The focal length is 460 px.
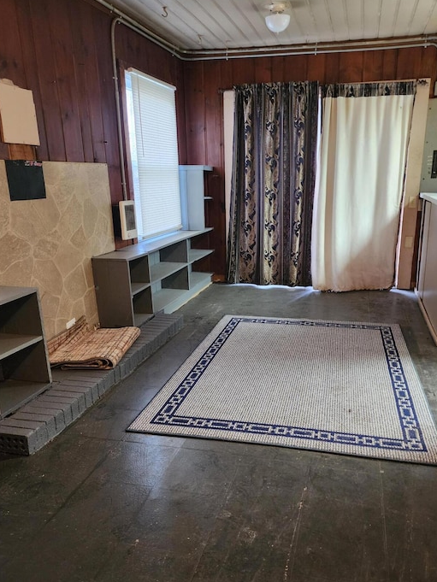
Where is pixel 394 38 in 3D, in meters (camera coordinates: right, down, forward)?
(1.79, -2.57, 4.75)

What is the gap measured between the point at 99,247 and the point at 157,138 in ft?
5.29

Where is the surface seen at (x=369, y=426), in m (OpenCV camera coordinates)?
(0.81, 0.73, 2.45)

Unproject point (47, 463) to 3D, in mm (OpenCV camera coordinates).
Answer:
(-827, 837, 2249)

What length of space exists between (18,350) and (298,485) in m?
1.63

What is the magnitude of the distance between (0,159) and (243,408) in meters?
1.99

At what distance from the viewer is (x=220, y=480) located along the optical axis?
2.07 metres

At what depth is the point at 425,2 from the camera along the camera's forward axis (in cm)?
372

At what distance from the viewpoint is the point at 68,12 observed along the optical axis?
10.9ft

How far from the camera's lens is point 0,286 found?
266 cm

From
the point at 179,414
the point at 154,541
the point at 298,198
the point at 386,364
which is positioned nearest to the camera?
the point at 154,541

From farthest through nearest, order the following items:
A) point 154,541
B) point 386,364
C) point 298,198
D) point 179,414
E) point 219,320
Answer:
point 298,198 → point 219,320 → point 386,364 → point 179,414 → point 154,541

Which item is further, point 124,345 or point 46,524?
point 124,345

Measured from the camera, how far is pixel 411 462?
2119mm

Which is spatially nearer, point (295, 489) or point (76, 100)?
point (295, 489)

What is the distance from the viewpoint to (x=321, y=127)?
5.06 m

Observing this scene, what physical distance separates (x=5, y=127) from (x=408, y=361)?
2994 millimetres

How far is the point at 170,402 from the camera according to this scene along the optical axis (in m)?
2.79

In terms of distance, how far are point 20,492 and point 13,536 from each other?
0.27 meters

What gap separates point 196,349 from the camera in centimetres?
364

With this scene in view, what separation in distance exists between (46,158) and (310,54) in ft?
10.9

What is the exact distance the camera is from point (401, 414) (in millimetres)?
2547

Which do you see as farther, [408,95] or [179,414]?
[408,95]
